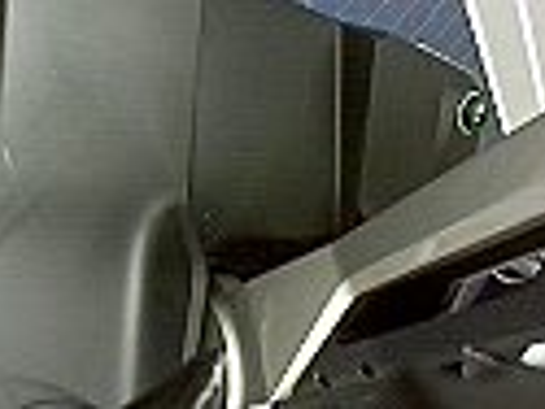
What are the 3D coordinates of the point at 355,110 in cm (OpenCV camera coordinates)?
(9.2, -10.4, 43.6)

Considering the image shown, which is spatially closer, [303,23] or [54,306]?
[54,306]

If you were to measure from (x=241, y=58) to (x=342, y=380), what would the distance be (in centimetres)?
30.3

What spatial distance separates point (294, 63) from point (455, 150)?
0.25 m

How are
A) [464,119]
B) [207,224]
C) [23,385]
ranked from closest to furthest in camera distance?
[23,385]
[207,224]
[464,119]

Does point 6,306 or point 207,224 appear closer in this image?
point 6,306

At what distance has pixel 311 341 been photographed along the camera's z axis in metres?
0.22

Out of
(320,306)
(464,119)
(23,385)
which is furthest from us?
(464,119)

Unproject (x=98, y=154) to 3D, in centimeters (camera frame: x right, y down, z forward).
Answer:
(-12.3, -3.5, 27.8)

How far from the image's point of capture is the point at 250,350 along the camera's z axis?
251mm

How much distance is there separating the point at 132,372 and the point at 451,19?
3.116 feet

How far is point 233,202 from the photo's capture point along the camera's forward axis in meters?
0.39

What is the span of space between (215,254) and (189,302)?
0.10m

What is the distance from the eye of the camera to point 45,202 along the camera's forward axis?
261 mm

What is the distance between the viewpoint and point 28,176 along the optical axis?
25.4cm

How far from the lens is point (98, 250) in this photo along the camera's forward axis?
0.921 ft

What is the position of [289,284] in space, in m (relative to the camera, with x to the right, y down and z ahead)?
(0.011, 0.049, 0.235)

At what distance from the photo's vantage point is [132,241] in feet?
0.97

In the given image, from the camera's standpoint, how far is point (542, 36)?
85.2 cm

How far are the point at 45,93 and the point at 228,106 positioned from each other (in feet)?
0.54

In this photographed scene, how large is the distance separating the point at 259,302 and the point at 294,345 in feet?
0.13

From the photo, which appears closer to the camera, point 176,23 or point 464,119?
point 176,23

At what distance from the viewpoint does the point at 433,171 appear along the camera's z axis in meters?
0.51
